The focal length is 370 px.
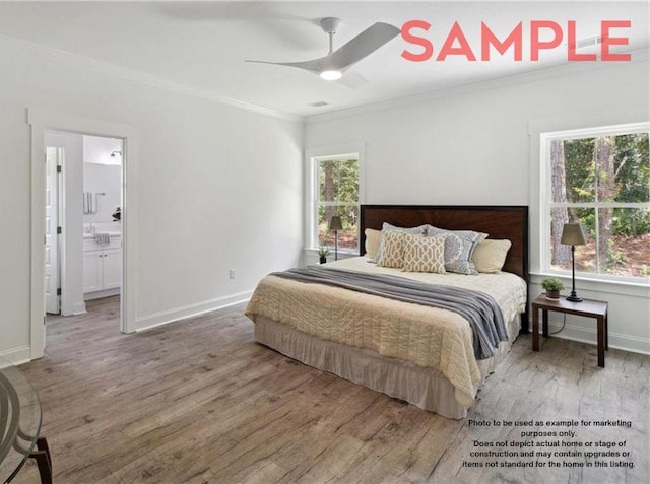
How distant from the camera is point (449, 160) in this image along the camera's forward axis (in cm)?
441

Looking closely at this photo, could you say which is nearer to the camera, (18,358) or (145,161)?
(18,358)

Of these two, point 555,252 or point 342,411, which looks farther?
point 555,252

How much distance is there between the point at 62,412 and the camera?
2.40m

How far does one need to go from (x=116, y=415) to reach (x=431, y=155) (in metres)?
4.07

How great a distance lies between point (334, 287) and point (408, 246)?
1209 mm

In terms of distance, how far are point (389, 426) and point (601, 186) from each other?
3.13 m

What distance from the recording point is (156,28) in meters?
2.85

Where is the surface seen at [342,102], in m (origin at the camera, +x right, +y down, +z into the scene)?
(0.24, -1.87, 4.96)

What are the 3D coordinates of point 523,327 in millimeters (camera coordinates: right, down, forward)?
(2072, 890, 3844)

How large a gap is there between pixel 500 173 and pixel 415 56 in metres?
1.59

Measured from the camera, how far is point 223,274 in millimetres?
4871

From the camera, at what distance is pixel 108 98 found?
142 inches

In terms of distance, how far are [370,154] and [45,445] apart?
14.8 feet

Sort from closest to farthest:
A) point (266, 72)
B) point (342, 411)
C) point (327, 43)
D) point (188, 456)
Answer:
point (188, 456), point (342, 411), point (327, 43), point (266, 72)

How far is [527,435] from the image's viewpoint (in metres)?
2.16

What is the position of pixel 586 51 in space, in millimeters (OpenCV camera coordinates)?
(2332, -1703, 3285)

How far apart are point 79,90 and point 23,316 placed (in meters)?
2.09

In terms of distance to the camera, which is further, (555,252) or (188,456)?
(555,252)

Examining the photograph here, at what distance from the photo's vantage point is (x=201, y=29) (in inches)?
113

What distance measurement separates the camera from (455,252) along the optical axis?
3781 millimetres

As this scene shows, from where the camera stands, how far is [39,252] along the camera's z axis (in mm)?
3240

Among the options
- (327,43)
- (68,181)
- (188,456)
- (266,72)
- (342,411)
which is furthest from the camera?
(68,181)
